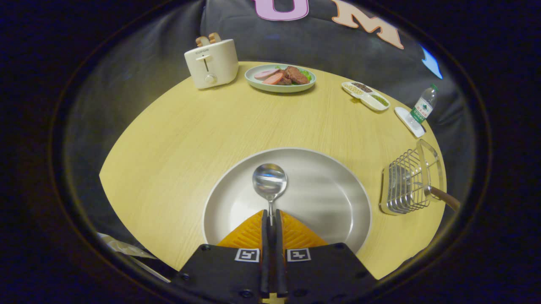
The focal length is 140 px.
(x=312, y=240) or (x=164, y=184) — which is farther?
(x=164, y=184)

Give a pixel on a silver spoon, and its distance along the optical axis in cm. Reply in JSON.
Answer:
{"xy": [269, 182], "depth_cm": 17.7}

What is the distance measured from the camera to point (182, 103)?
318mm

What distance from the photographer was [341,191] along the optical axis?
176 mm

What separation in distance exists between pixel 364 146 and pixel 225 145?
0.879ft

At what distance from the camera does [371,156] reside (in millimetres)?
223

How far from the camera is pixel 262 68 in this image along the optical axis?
1.228 ft

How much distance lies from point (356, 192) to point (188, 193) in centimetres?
24.8

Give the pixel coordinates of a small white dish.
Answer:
[409,121]

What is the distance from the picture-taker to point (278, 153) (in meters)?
0.193

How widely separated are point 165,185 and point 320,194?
256 millimetres

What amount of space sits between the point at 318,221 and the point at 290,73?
40.8cm

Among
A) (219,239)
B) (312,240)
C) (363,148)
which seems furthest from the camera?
(363,148)

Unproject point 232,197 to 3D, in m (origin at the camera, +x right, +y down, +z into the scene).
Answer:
(-0.053, 0.060, 0.168)

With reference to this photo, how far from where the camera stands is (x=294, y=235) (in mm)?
92

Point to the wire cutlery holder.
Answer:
[408,181]

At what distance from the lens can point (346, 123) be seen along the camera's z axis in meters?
0.266

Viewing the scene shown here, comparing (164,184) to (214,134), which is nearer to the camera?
(164,184)

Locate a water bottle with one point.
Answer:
(424, 104)

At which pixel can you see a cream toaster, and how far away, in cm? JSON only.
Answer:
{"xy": [211, 63], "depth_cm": 25.9}

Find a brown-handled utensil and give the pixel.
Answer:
(441, 196)

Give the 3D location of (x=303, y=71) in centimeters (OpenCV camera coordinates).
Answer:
(9.7, -32.1, 36.1)

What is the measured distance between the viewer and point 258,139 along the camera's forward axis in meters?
0.241
